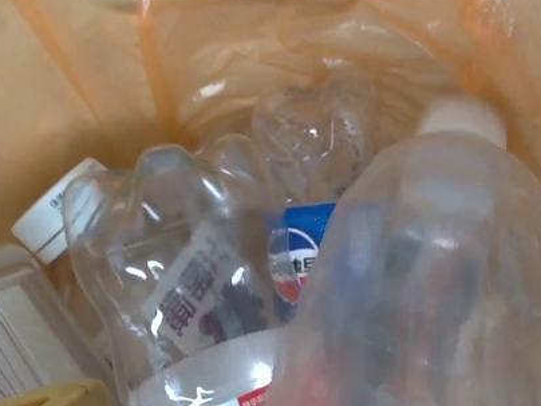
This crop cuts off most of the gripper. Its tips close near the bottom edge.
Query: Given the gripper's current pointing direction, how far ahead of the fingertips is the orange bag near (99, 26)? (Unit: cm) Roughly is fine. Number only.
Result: 11
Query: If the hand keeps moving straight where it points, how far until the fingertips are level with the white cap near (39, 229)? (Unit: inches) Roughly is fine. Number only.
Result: 3
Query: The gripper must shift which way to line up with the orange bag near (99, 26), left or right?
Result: left
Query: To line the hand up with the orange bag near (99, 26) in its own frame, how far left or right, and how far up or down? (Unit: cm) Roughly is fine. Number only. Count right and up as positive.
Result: -8, 5
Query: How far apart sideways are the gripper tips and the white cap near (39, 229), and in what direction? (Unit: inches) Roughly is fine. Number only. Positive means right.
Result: -4
